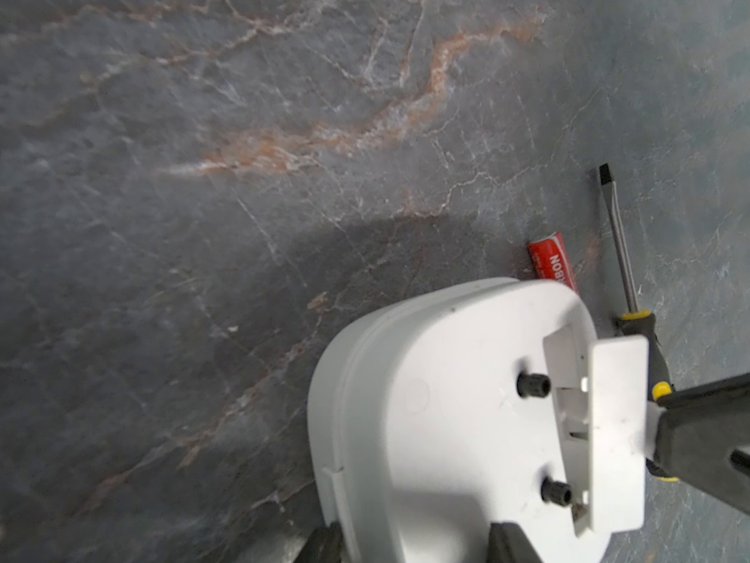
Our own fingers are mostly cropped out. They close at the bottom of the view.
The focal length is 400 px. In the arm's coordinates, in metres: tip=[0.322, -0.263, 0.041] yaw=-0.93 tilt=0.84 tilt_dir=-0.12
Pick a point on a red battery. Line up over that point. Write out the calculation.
Red battery: pixel (548, 253)
Spot straight below the gripper: (408, 551)
Offset right in the picture ~ 0.086 m
Offset up in the picture ~ 0.085 m
Picture right, in the arm's axes = (cos(yaw), sin(yaw)) = (cos(-0.93), sin(-0.93)) = (0.598, -0.802)
Picture up, in the arm's axes = (-sin(yaw), cos(yaw)) = (0.802, 0.598)
Move = offset right * picture right + offset up * picture up = 0.086 * (0.598, -0.802) + 0.085 * (0.802, 0.598) = (0.120, -0.018) m
New position = tip + move = (0.322, -0.263) + (0.120, -0.018) = (0.442, -0.281) m
Distance to move = sqrt(0.120**2 + (-0.018)**2) = 0.121 m
Lined up before the move (within 0.02 m)? 0.121 >= 0.02, so no
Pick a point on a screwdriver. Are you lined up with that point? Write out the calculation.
Screwdriver: pixel (636, 323)
Spot straight below the gripper: (408, 551)
Offset right in the picture ~ 0.156 m
Offset up in the picture ~ 0.061 m
Picture right, in the arm's axes = (cos(yaw), sin(yaw)) = (cos(-0.93), sin(-0.93)) = (0.598, -0.802)
Picture up, in the arm's axes = (-sin(yaw), cos(yaw)) = (0.802, 0.598)
Move = offset right * picture right + offset up * picture up = 0.156 * (0.598, -0.802) + 0.061 * (0.802, 0.598) = (0.142, -0.089) m
New position = tip + move = (0.322, -0.263) + (0.142, -0.089) = (0.464, -0.352) m
Distance to move = sqrt(0.142**2 + (-0.089)**2) = 0.168 m
Lined up (within 0.02 m)? 0.168 >= 0.02, so no
